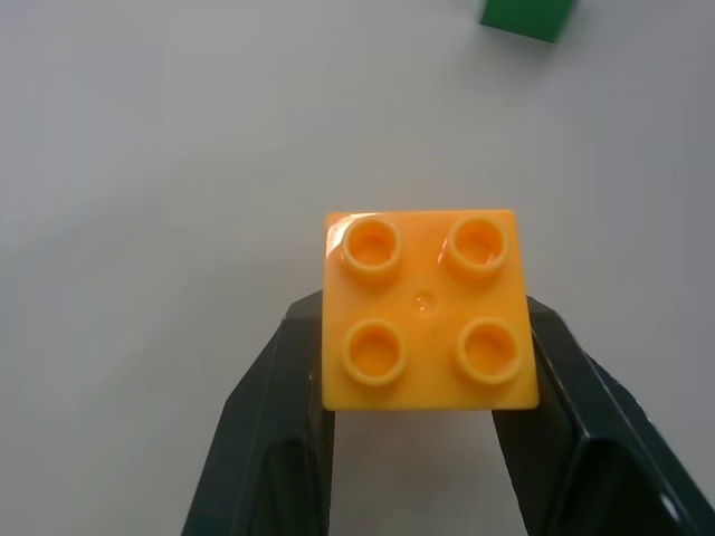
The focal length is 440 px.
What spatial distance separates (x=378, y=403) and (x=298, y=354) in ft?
0.048

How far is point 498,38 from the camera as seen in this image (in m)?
0.165

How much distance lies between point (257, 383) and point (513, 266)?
45 mm

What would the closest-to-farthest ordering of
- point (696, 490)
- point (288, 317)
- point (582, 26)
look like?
point (696, 490), point (288, 317), point (582, 26)

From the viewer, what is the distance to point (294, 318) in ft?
0.257

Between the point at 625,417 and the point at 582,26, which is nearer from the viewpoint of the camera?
the point at 625,417

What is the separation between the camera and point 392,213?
75mm

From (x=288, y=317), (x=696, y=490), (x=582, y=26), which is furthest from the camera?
(x=582, y=26)

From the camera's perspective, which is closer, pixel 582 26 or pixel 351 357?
pixel 351 357

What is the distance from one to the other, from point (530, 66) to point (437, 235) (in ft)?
0.392

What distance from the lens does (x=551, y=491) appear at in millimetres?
66

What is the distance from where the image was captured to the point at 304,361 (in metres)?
0.068

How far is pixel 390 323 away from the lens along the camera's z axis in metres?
0.068

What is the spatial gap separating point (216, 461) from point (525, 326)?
5.0cm

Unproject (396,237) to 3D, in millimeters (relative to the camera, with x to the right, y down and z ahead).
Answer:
(6, -5, 72)

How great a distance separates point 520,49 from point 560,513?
0.156 m

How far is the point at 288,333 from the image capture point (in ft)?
0.244

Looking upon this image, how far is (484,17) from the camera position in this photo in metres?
0.167

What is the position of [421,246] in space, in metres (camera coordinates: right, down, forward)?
(0.011, -0.004, 0.074)

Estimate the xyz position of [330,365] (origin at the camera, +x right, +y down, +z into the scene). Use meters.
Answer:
(-0.004, 0.015, 0.070)

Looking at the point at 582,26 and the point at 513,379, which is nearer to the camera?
the point at 513,379

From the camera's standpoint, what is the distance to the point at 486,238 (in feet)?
0.241
